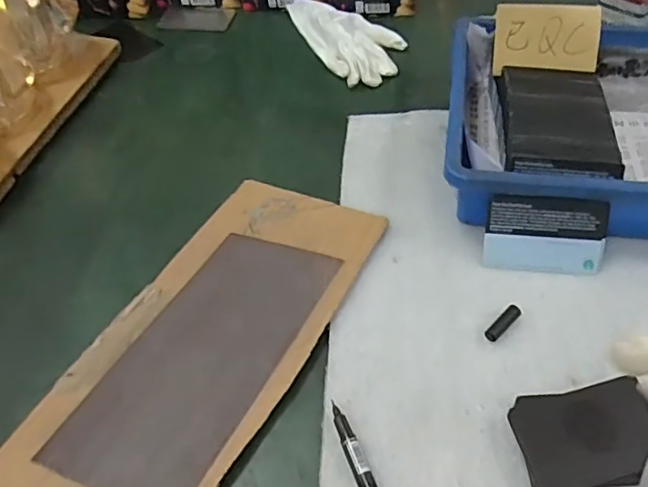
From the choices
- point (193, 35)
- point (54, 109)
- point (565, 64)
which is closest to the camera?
point (565, 64)

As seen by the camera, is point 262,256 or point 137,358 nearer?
point 137,358

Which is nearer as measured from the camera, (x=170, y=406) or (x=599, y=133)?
(x=170, y=406)

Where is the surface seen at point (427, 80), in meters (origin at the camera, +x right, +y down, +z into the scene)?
(0.110, -0.172, 0.582)

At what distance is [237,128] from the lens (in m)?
0.55

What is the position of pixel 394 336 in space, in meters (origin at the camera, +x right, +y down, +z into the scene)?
(0.049, 0.063, 0.379)

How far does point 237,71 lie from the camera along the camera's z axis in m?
0.61

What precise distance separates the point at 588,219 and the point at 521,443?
0.17 m

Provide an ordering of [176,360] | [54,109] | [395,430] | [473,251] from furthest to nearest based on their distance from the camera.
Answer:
[54,109]
[473,251]
[176,360]
[395,430]

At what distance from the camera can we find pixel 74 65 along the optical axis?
618 mm

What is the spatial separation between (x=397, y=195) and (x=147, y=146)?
24.3cm

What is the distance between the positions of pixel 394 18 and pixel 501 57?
0.726 ft

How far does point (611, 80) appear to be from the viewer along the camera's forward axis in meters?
0.54

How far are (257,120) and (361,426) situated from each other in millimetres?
325

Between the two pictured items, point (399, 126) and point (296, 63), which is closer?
point (399, 126)

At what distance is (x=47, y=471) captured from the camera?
341 millimetres

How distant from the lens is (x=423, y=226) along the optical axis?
444 mm

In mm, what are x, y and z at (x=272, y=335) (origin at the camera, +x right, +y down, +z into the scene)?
(-34, 62, 386)

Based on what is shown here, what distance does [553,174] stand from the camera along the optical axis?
40.2 centimetres

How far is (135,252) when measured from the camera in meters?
0.46

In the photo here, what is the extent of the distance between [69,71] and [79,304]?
0.30 metres

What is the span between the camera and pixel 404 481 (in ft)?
1.04

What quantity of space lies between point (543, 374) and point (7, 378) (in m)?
0.35
